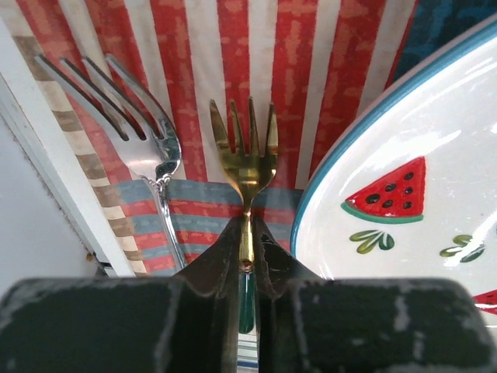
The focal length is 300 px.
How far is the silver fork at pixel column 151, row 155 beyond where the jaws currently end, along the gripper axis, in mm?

9 millimeters from the fingertips.

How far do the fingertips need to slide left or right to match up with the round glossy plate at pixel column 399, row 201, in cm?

From here, 6.2 centimeters to the right.

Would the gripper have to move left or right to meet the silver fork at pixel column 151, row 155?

The answer is left.

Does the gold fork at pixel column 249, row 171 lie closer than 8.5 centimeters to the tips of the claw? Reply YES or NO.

YES

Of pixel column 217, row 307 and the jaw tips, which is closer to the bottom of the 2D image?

Pixel column 217, row 307 is closer to the bottom edge than the jaw tips.

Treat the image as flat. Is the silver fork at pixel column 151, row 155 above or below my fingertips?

In the image, the silver fork at pixel column 151, row 155 is above the fingertips.

